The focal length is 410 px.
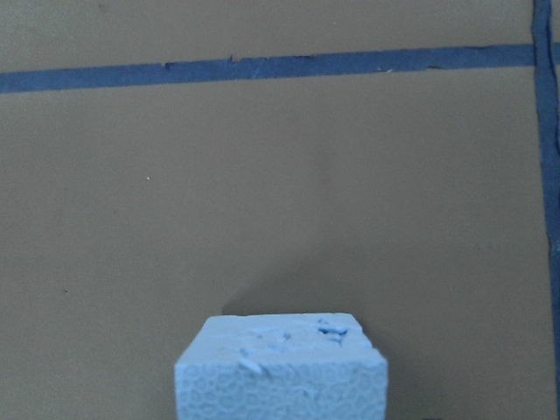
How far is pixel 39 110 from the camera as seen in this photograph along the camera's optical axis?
0.625ft

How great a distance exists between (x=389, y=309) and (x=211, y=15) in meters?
0.156

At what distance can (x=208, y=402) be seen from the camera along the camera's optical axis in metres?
0.117

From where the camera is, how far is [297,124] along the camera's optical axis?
18.3cm

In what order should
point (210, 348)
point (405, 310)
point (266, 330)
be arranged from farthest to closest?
point (405, 310) → point (266, 330) → point (210, 348)

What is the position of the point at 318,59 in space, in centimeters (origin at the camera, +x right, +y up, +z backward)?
(1.7, 6.9, -18.4)

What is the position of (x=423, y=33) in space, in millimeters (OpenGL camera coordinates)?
(64, 80, -182)

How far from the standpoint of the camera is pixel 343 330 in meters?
0.151

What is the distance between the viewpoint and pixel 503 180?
0.176m

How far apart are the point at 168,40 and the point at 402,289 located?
0.155 m

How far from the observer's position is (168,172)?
0.186 meters

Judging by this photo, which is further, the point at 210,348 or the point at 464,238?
the point at 464,238

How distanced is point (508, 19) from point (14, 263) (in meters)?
0.250

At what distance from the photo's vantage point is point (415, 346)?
0.175 m

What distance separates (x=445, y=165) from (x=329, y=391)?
0.365 feet

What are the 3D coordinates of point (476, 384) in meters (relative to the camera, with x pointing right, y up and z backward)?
(0.083, -0.073, -0.173)

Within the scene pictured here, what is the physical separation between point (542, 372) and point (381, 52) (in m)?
0.154

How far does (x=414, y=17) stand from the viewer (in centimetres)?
18.2

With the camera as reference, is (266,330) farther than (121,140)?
No

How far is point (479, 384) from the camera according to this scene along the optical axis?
0.566 ft

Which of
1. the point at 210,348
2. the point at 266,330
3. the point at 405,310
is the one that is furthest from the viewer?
the point at 405,310

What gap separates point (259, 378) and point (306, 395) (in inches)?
0.57
